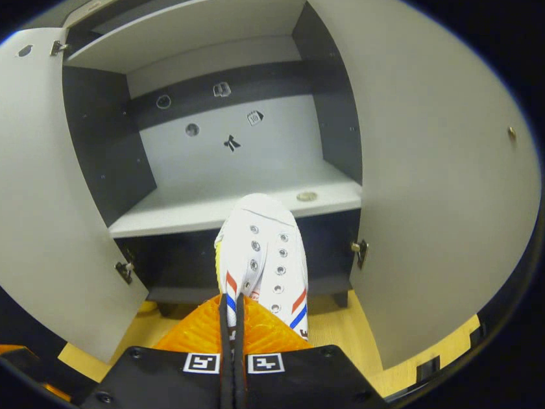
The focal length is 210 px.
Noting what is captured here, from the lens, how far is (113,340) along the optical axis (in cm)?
21.0

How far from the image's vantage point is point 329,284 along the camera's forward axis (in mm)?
384

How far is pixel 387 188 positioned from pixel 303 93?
0.37 m

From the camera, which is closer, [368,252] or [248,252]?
[248,252]

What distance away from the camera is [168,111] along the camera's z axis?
0.44m

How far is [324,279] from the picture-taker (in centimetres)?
39.9

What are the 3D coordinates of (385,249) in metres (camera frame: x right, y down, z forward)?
(0.162, 0.068, 0.252)

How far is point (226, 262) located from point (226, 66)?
1.726 ft

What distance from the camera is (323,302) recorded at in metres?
0.46

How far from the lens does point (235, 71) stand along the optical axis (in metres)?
0.41

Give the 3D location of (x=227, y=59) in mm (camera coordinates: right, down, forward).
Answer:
(-89, -424, 395)

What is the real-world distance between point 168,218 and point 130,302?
231 mm

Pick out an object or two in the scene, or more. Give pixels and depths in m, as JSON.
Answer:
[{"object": "white shoe", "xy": [262, 256], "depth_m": 0.152}]

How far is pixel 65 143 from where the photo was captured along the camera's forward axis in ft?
0.64

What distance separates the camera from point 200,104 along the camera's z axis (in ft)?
1.47

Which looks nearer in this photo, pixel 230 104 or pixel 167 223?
pixel 167 223

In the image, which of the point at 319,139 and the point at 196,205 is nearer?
the point at 196,205

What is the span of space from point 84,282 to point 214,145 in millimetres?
465
